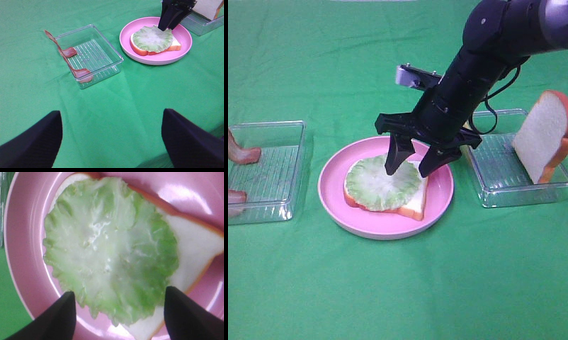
the leaf located at (108, 246) camera depth:
154 millimeters
nearer to lens (the bread located at (197, 244) / point (79, 310)):
the bread located at (197, 244)
point (195, 255) z distance from camera:
131 millimeters
depth of point (97, 331):
202 millimeters
